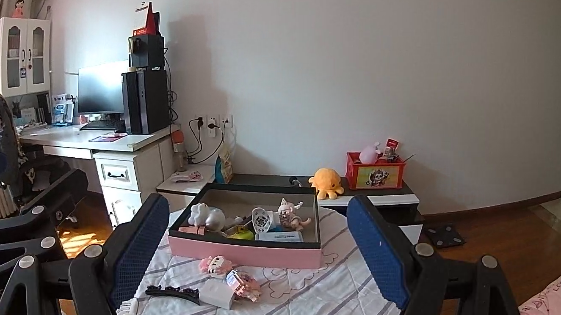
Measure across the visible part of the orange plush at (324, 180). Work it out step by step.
Physical span ≈ 18.3 cm
Opposite edges: (318, 168), (334, 199)
Span in pixels = √((334 - 318)² + (199 - 168)²) = 35 px
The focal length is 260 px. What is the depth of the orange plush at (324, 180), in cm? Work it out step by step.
Distance = focal length · physical span / span in pixels = 260 · 18.3 / 35 = 135.9 cm
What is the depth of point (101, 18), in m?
1.69
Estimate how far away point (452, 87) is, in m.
1.37
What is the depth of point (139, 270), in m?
0.08
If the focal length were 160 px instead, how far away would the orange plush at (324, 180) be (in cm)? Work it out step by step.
Distance = focal length · physical span / span in pixels = 160 · 18.3 / 35 = 83.7 cm
